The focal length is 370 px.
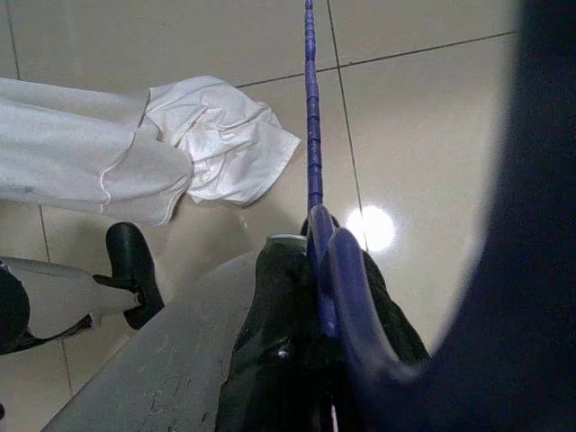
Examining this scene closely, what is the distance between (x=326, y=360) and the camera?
0.060 m

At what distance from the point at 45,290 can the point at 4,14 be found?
1.966 feet

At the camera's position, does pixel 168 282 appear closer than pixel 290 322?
No

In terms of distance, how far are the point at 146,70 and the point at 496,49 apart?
1.933 feet

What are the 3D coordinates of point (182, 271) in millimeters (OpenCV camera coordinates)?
(-186, 105, 629)

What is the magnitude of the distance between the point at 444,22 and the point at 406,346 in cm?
66.7

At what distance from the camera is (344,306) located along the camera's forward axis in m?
0.065

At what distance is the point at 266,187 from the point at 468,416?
1.839ft

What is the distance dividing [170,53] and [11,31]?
31.3cm

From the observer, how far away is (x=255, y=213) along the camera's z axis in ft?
2.035

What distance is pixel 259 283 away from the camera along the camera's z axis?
0.074m

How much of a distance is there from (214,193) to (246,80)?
7.83 inches

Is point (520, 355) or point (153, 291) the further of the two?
point (153, 291)

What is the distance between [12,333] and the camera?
317 millimetres

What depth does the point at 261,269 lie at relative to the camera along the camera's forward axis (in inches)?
3.06

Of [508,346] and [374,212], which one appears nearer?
[508,346]

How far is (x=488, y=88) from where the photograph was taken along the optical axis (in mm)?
587

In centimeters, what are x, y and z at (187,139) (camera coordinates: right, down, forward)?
(-15.9, -11.4, 56.7)

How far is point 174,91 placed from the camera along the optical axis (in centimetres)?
57.8

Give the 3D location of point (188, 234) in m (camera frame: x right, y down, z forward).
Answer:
(-0.175, 0.040, 0.630)

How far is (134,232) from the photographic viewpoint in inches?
24.05
